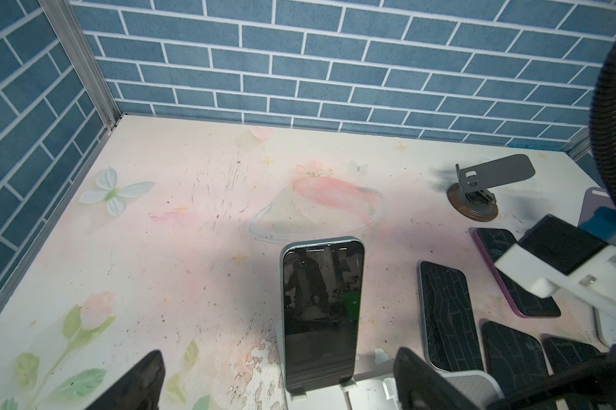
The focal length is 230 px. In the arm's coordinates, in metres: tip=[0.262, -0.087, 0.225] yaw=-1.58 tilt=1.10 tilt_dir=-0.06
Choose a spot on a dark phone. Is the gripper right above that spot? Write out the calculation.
Dark phone: pixel (322, 310)
Where the gripper would land: (253, 391)
Error right in the picture ≈ 0.053 m
Error up in the picture ≈ 0.048 m
Picture right, in the arm's axes = (cos(yaw), sin(yaw)) = (cos(-1.58), sin(-1.58)) = (-0.009, -1.000)
Picture up, in the arm's axes = (-sin(yaw), cos(yaw)) = (1.000, -0.009)
Move = error right * picture right + error up * picture up = 0.053 * (-0.009, -1.000) + 0.048 * (1.000, -0.009) = (0.048, -0.053) m
New position = tip + move = (0.262, -0.087) + (0.048, -0.053) = (0.310, -0.140) m
Length of the move = sqrt(0.048^2 + (-0.053)^2) = 0.072 m
Lined up (within 0.02 m)? 0.072 >= 0.02, so no
